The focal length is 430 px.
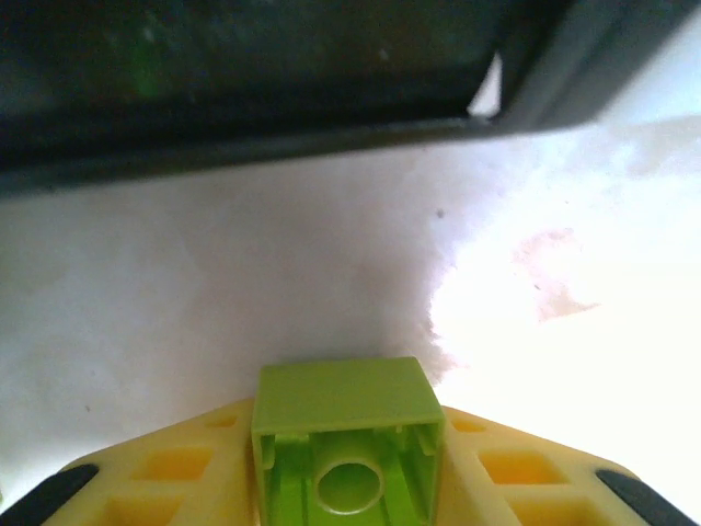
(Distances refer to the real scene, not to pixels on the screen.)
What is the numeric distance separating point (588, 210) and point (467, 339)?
3.9 centimetres

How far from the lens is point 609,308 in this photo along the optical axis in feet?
0.338

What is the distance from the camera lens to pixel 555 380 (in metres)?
0.108

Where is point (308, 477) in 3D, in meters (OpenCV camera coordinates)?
(-0.007, 0.041, 0.084)

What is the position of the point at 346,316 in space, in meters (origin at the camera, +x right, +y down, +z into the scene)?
(0.001, 0.011, 0.092)

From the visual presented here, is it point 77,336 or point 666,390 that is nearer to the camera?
point 77,336

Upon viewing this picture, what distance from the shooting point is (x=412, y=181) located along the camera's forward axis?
0.277 ft

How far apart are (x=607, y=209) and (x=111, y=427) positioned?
118mm

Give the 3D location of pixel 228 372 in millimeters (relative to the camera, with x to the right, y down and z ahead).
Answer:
(-25, 23, 92)

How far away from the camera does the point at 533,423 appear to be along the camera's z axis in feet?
0.368

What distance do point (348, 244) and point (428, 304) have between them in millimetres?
23

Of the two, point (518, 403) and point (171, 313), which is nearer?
point (171, 313)

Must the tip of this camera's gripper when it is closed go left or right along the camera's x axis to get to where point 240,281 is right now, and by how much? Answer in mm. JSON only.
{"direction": "left", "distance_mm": 21}

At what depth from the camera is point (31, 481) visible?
0.094 metres

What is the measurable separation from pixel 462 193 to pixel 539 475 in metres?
0.052

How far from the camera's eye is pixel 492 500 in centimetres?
5.7

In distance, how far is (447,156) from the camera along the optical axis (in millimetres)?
84

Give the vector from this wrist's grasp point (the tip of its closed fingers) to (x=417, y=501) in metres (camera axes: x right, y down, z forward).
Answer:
(0.013, 0.010, -0.012)

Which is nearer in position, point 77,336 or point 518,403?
point 77,336

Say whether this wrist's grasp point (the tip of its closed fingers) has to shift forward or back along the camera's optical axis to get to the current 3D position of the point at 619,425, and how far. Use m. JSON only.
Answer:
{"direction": "forward", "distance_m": 0.024}

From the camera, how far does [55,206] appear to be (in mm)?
75

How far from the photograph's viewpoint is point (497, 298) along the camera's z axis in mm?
97

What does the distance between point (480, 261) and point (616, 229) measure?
0.107 ft

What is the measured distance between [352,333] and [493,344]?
0.113ft

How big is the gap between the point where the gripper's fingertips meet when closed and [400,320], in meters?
0.025
